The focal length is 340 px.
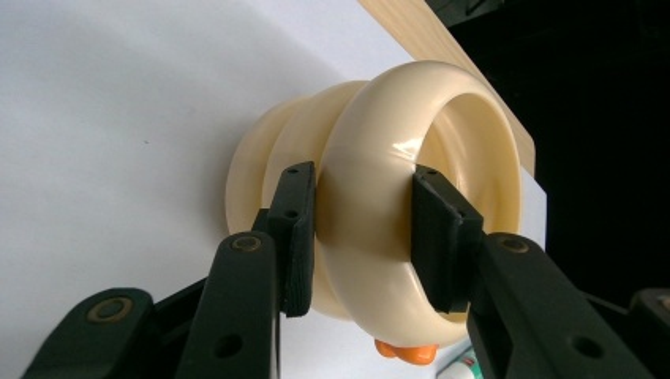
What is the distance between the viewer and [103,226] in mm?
139

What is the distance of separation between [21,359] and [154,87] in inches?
4.55

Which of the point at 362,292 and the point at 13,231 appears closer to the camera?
the point at 362,292

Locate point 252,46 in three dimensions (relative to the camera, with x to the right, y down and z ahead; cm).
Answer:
(-4.7, -8.0, 19.2)

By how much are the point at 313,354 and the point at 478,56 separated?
123.1 centimetres

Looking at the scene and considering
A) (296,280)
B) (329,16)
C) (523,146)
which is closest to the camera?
(296,280)

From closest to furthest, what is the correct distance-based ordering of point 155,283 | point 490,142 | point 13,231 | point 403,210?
point 403,210
point 13,231
point 155,283
point 490,142

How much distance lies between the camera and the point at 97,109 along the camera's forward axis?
14.0cm

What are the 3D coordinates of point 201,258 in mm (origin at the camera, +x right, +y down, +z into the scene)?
(-65, 33, 166)

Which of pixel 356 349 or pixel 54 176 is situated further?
pixel 356 349

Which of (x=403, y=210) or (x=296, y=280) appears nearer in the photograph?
(x=296, y=280)

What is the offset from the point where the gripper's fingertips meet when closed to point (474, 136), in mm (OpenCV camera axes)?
(61, -29, 61)

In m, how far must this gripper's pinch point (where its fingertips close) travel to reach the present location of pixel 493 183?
0.103

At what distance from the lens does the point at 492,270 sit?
0.067m

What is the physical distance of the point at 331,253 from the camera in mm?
99

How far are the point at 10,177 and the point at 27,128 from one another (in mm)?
19

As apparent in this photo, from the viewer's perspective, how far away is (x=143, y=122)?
15.2cm

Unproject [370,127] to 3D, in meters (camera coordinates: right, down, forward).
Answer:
(0.010, -0.018, 0.098)

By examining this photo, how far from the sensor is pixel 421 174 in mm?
96

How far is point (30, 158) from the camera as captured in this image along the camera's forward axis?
125mm

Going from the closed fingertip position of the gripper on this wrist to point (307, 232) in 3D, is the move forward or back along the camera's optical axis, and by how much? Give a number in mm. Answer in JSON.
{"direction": "back", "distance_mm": 34}

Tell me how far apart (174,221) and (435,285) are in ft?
0.410

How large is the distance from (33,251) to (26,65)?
69mm

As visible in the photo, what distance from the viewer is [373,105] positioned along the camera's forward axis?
4.00 inches

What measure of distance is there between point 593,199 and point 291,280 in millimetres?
962

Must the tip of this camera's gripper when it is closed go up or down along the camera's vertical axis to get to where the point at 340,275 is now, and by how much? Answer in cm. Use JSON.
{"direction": "down", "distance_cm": 2.3}

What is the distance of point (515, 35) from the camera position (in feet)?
3.552
